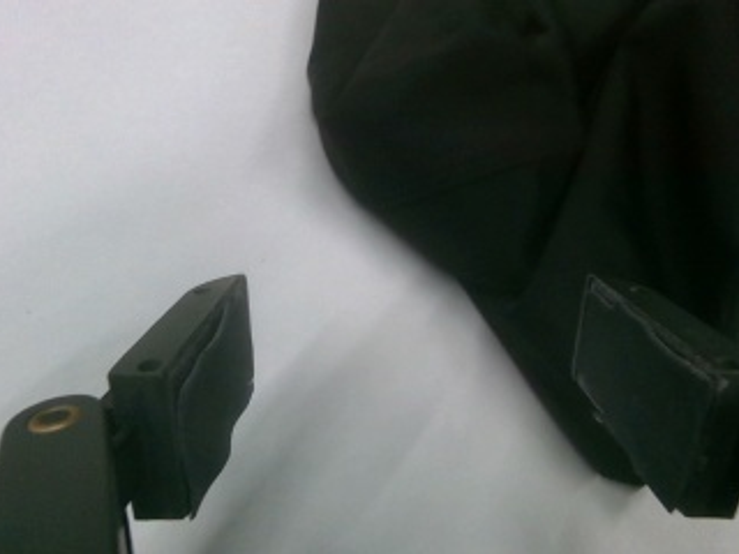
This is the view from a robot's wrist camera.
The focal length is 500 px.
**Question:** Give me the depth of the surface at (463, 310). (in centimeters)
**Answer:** About 14.9cm.

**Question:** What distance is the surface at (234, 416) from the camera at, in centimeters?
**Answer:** About 8.8cm.

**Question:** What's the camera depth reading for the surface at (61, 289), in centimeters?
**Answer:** About 13.3cm.

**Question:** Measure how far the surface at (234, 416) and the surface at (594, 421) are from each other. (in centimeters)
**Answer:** About 9.3cm.

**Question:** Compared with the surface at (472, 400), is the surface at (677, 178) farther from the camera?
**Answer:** Yes.

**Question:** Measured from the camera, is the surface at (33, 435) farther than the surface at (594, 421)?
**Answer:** No.

